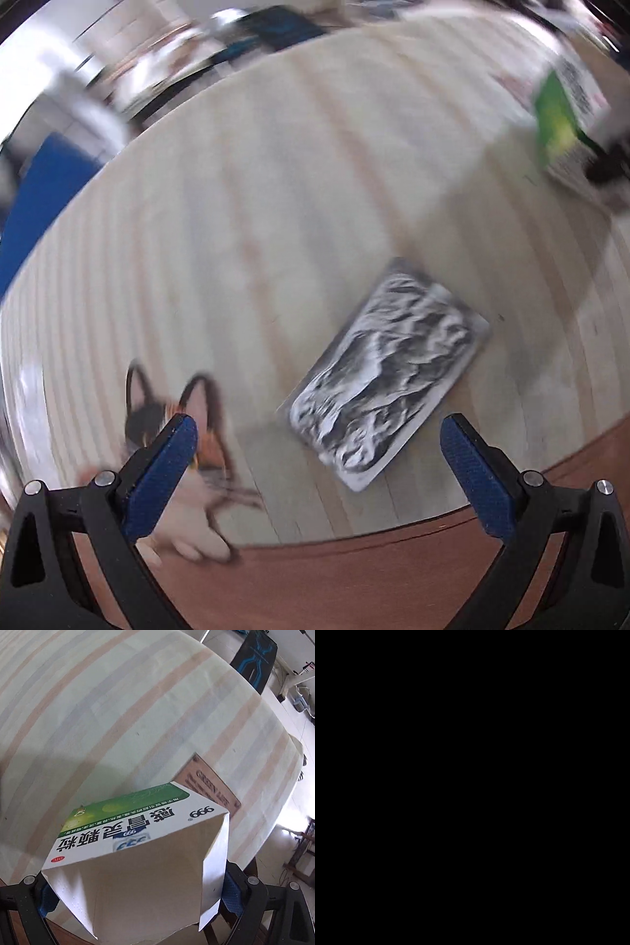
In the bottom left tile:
the empty green-and-white medicine box at x=131, y=850 depth estimate: 6 centimeters
more remote of the spot at x=206, y=837 and the spot at x=257, y=701: the spot at x=257, y=701
the spot at x=253, y=854 distance from lens: 19 centimeters
farther one between the spot at x=96, y=924 and the spot at x=244, y=760: the spot at x=244, y=760
the spot at x=55, y=700 z distance from camera: 13 centimeters
3D dist the empty green-and-white medicine box at x=131, y=850 to the spot at x=55, y=700: 17 centimeters
point-to-point distance the spot at x=253, y=854–the spot at x=244, y=760: 13 centimeters
the spot at x=247, y=687 camera distance: 17 centimeters
